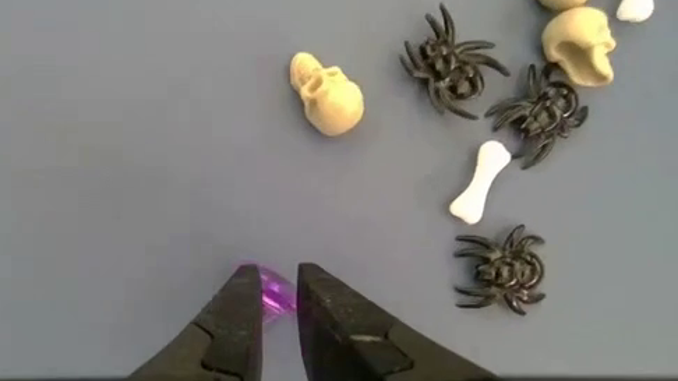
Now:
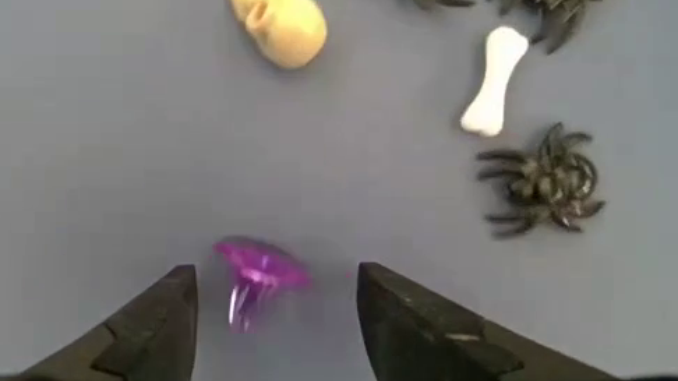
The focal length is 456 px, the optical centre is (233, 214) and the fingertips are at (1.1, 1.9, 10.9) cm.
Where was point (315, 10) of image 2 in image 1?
[359, 95]
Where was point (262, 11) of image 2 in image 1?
[317, 85]
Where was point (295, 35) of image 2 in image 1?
[338, 110]
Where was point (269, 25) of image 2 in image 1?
[320, 98]
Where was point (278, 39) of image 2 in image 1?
[324, 110]
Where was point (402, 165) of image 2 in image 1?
[397, 232]
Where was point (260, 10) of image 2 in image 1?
[315, 83]
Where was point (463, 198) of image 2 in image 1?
[439, 270]
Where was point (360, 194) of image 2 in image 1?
[359, 249]
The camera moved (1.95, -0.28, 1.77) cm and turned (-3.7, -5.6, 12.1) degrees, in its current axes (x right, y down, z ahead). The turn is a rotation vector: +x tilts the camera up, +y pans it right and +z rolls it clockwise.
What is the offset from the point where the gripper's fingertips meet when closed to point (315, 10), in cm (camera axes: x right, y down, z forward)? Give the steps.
Match in image 1: (359, 95)
Lens distortion: small
Without the rotation = (359, 95) rotated by (3.7, 5.6, -12.1) degrees = (379, 29)
Shift in x = 379 − 315 = 64 px
Pixels from centre = 379 − 233 = 146 px
Depth = (focal length × move right − pixels from centre × move ahead) / shift = (456 × 1.95 − 146 × 1.77) / 64 = (889.2 − 258.42) / 64 = 630.78 / 64 = 9.9 cm
Right of the camera = (x − centre x) × depth / focal length = (315 − 233) × 9.9 / 456 = 1.8 cm
Down from the camera = (y − centre y) × depth / focal length = (10 − 214) × 9.9 / 456 = -4.4 cm
Offset = (right, down, depth) − fingertips = (1.8, -4.4, 9.9) − (1.1, 1.9, 10.9) = (0.7, -6.3, -1.0) cm
Between the fingers? no
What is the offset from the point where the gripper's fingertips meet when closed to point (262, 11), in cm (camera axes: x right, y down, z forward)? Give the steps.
Match in image 1: (317, 85)
Lens distortion: small
Without the rotation = (317, 85) rotated by (3.7, 5.6, -12.1) degrees = (332, 29)
Shift in x = 332 − 262 = 70 px
Pixels from centre = 332 − 233 = 99 px
Depth = (focal length × move right − pixels from centre × move ahead) / shift = (456 × 1.95 − 99 × 1.77) / 70 = (889.2 − 175.23) / 70 = 713.97 / 70 = 10.2 cm
Right of the camera = (x − centre x) × depth / focal length = (262 − 233) × 10.2 / 456 = 0.6 cm
Down from the camera = (y − centre y) × depth / focal length = (11 − 214) × 10.2 / 456 = -4.5 cm
Offset = (right, down, depth) − fingertips = (0.6, -4.5, 10.2) − (1.1, 1.9, 10.9) = (-0.5, -6.4, -0.7) cm
Between the fingers? no
